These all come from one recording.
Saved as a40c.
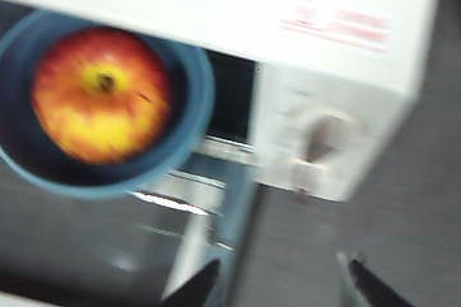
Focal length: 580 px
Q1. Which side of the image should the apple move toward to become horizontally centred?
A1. right

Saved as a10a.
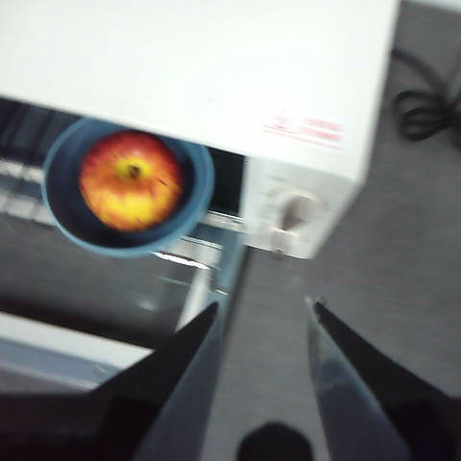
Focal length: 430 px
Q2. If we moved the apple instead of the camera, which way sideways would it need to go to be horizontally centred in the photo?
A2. right

